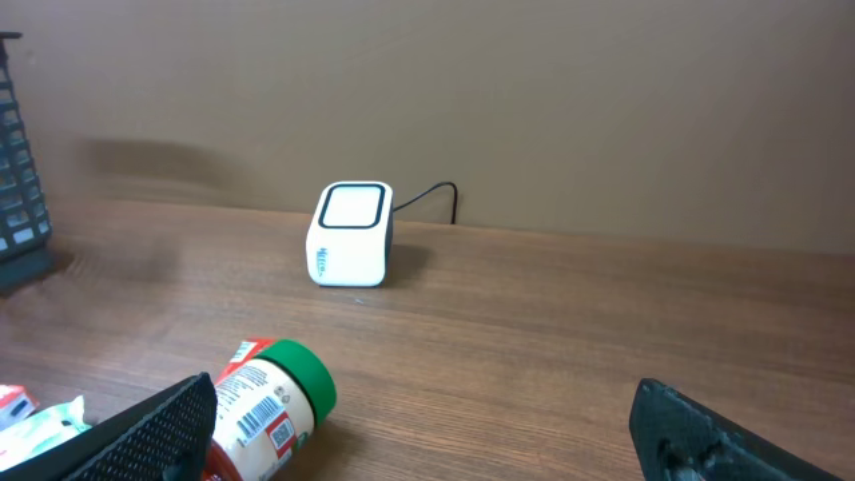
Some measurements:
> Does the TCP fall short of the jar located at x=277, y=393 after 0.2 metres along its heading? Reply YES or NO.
NO
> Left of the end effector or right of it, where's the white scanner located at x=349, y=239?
The answer is left.
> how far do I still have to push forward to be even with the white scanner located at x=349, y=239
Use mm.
361 millimetres along the approach axis.
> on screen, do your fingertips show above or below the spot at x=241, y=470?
The fingertips appear above the spot at x=241, y=470 in the shot.
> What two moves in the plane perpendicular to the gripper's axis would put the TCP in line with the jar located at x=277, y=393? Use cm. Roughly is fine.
It's 9 centimetres left and 13 centimetres down.
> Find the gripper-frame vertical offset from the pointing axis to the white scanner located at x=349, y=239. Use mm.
The gripper should go 127 millimetres down.
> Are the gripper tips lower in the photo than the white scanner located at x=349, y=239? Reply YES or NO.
YES.
